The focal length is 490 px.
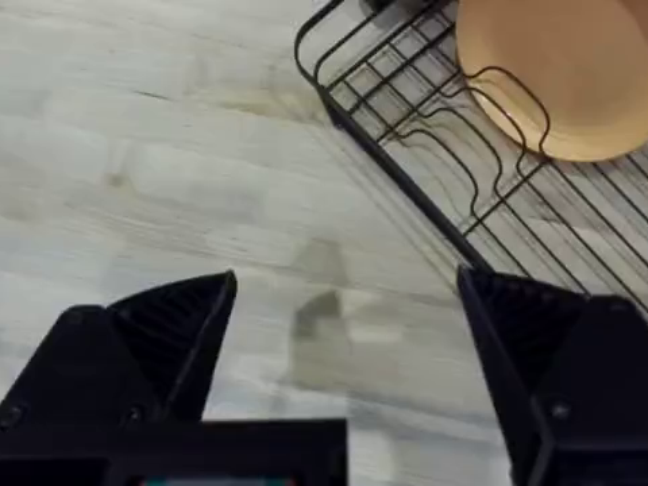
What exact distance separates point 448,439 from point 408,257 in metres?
0.15

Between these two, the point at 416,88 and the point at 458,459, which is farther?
the point at 416,88

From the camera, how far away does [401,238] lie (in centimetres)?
42.9

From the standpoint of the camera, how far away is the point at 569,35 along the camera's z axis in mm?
356

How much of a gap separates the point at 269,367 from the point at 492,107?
29.8 centimetres

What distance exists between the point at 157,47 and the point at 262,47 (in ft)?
0.32

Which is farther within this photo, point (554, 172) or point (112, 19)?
point (112, 19)

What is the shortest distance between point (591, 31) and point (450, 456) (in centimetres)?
34.3

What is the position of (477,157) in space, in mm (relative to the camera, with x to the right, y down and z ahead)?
(137, -77, 436)

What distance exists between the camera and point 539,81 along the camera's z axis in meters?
0.40

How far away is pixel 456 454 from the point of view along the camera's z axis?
405 mm

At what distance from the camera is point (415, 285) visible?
423 millimetres

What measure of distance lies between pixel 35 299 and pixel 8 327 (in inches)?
1.27

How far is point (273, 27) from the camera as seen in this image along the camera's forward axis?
1.516ft

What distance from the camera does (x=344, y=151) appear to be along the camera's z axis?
0.44 metres

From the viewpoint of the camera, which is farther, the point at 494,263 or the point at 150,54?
the point at 150,54

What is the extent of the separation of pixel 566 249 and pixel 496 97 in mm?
145

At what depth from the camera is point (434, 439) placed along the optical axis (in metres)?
0.41

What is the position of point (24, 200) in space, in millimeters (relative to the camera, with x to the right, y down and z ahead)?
(-266, -38, 448)

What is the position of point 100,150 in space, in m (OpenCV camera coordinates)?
(-0.201, -0.084, 0.451)

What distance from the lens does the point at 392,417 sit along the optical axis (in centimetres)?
41.1
